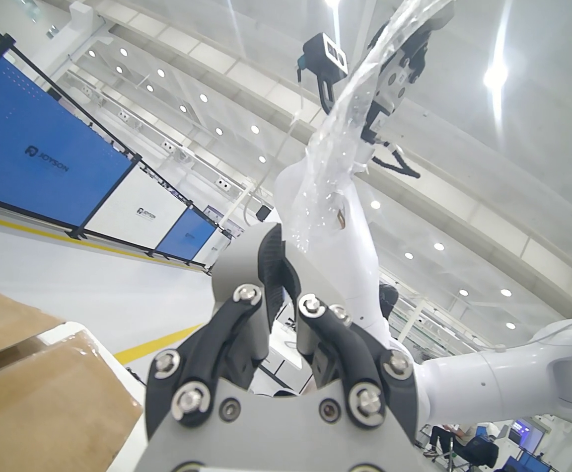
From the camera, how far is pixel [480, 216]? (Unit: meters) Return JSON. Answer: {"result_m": 5.548}
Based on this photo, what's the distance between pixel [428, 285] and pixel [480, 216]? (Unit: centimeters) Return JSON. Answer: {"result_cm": 273.2}
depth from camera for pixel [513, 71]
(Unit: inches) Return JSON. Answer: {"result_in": 141.0}
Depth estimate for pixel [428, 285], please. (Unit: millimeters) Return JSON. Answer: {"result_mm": 7369}
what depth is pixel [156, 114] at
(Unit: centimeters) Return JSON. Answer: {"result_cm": 695.1}
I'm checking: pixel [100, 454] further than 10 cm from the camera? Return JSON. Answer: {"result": true}
